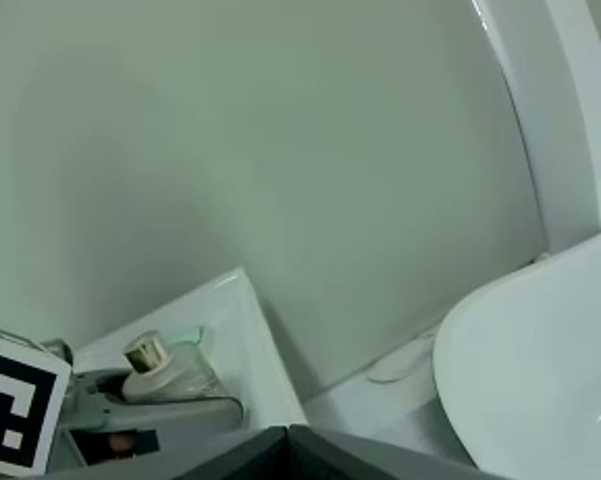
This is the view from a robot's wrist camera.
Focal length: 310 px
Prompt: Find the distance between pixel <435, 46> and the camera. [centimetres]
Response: 66.8 centimeters

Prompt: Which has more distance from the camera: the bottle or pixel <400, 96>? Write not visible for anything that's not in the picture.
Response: pixel <400, 96>

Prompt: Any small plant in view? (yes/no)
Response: no

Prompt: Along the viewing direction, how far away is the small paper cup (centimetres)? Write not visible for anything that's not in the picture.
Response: not visible

